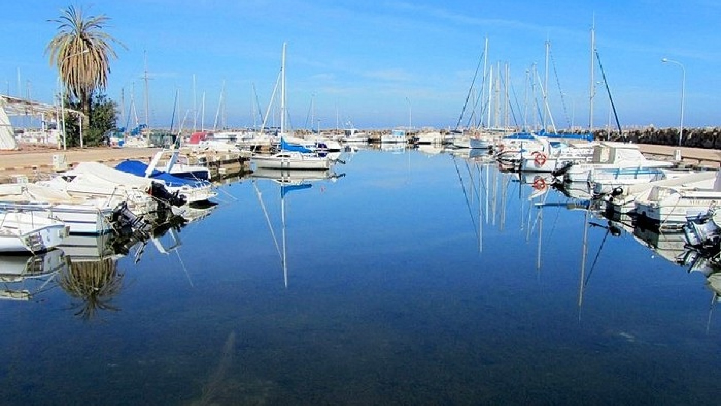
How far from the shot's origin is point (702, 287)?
1363 cm

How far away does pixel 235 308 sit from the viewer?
38.4 feet

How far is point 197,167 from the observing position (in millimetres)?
31656

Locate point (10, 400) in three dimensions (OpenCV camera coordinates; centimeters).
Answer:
(-426, 240, 761)

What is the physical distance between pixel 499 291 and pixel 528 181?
1057 inches

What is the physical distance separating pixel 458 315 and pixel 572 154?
3432cm

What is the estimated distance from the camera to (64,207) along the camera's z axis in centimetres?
1728

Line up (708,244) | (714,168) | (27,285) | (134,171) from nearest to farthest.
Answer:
(27,285), (708,244), (134,171), (714,168)

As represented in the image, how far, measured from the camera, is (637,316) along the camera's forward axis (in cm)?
1150

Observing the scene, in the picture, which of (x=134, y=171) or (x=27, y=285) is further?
(x=134, y=171)

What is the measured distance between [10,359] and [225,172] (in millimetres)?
34056

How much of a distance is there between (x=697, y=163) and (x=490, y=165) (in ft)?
52.3

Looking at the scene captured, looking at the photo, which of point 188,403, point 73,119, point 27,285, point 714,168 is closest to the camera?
point 188,403

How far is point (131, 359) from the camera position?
906 centimetres

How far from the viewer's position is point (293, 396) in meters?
7.85

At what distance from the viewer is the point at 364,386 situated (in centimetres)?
813

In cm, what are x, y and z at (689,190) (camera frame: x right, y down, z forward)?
(1080, -41, 2052)

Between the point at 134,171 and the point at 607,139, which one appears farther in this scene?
the point at 607,139

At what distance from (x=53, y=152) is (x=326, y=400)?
37.2m

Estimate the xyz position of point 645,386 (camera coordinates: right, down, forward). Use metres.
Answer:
(3.80, 2.44, 8.32)

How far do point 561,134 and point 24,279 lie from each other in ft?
184

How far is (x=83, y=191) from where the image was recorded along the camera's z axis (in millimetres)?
19203

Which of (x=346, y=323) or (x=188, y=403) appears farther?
(x=346, y=323)
